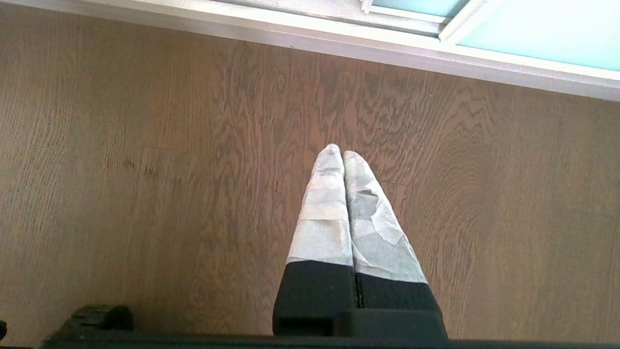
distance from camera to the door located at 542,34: 422 mm.
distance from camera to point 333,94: 566 mm.
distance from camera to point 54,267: 555 mm.
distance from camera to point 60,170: 556 mm.
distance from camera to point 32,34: 554 mm.
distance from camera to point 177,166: 561 mm.
